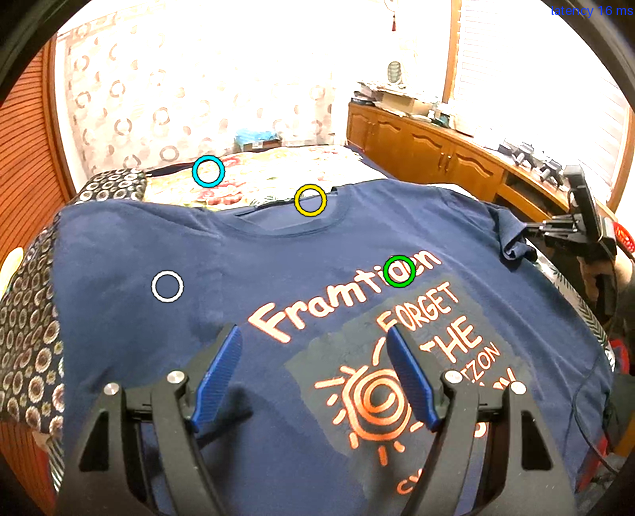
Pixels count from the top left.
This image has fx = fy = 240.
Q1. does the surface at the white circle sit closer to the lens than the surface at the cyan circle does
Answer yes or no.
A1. Yes.

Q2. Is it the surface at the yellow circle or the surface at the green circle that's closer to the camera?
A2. The surface at the green circle.

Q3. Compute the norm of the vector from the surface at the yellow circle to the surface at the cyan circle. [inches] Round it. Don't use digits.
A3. Thirty-eight inches.

